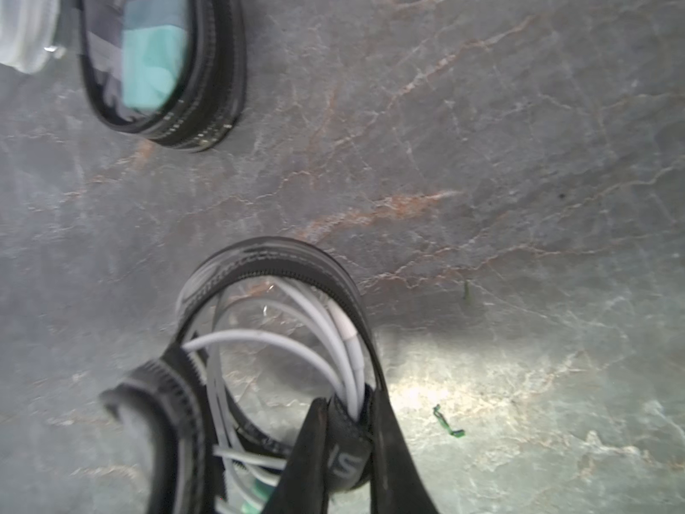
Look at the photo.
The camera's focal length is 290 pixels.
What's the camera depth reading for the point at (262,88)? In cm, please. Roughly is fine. 15 centimetres
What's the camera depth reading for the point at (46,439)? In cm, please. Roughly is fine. 24 centimetres
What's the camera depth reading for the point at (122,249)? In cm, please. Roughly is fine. 20 centimetres
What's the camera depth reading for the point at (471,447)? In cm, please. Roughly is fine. 14 centimetres
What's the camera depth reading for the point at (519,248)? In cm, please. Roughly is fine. 12 centimetres
